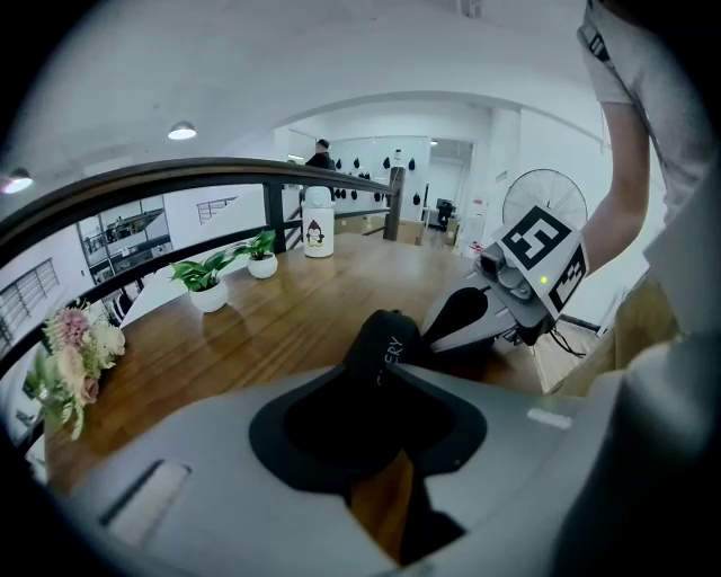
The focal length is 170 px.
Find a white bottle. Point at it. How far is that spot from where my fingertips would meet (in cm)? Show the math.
Where the fingertips would meet: at (374, 363), depth ~ 11.0 cm
White bottle: at (319, 215), depth ~ 39.6 cm
Forward = object depth - fingertip depth = 39.6 - 11.0 = 28.6 cm
Right of the fingertips ~ -11.6 cm
Down from the fingertips ~ -22.5 cm
Straight-line distance = sqrt(forward**2 + right**2 + down**2) = sqrt(28.6**2 + (-11.6)**2 + (-22.5)**2) = 38.2 cm
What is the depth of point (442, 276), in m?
0.395
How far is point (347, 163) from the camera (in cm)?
359.2
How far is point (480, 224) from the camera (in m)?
2.357
